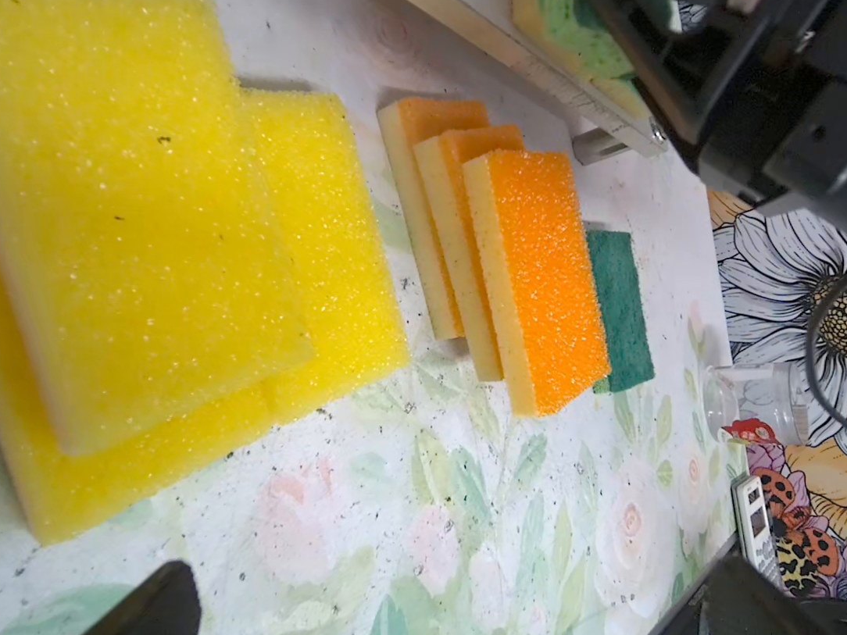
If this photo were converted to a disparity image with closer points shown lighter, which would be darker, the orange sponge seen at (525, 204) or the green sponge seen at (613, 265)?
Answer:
the green sponge
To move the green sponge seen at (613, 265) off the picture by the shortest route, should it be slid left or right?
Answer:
right
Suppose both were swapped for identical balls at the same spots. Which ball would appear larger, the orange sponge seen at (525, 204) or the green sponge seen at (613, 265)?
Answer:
the orange sponge
